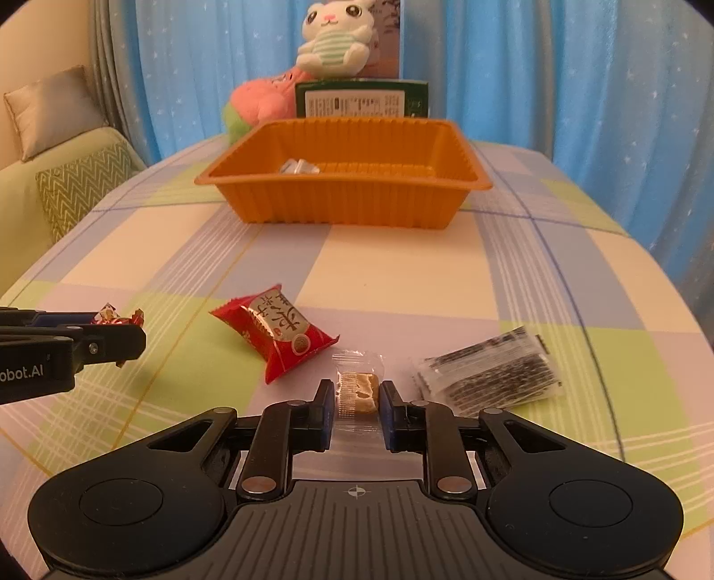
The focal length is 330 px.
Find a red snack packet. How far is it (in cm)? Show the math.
Position in the image: (266, 319)
Endpoints: (251, 295), (303, 360)
Span in the image = √((303 − 251)² + (360 − 295)²) = 83 px
Real span ≈ 4.6 cm
Distance from the camera = focal length × real span / span in the image = 330 × 4.6 / 83 = 18.3 cm
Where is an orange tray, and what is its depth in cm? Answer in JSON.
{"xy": [425, 184], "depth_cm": 25.3}
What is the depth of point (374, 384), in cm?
14.5
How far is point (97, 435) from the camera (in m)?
0.146
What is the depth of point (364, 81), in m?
0.411
